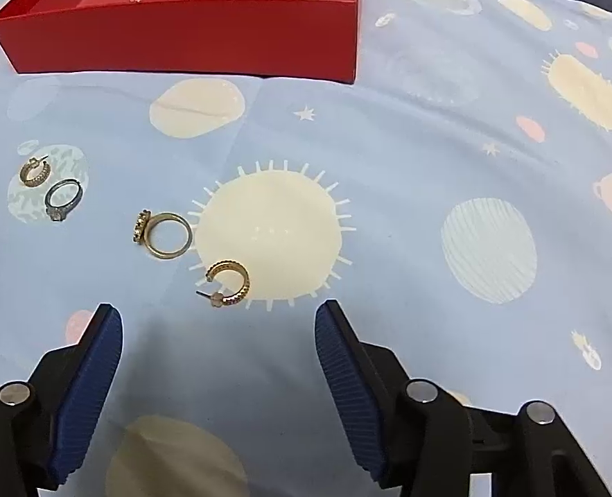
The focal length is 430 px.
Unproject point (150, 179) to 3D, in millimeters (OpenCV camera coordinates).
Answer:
(-72, -32, 186)

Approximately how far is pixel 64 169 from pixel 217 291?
0.109 m

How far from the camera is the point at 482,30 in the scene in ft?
0.797

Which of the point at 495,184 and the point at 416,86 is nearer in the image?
the point at 495,184

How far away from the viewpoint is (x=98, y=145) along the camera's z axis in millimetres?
196

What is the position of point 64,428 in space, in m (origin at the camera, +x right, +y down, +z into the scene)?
(-0.045, 0.037, 0.068)

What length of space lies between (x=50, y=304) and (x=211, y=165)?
96mm

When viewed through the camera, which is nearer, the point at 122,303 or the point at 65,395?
the point at 65,395

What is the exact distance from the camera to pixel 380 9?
249mm

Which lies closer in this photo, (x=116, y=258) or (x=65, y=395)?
(x=65, y=395)

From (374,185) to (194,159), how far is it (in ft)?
0.275

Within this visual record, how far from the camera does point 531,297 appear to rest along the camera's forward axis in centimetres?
15.8

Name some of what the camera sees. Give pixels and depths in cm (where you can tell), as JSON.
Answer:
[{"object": "gold ring", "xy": [165, 234]}, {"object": "silver ring", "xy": [62, 199]}, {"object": "gold hoop earring", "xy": [35, 172]}, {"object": "red tray", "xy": [173, 43], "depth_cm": 20.4}]

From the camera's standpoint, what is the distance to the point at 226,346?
5.90 inches

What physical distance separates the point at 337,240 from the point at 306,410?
68 millimetres

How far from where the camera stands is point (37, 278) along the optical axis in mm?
160

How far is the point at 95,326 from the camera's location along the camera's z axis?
0.328 feet

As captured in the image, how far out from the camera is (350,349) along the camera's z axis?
0.102 meters
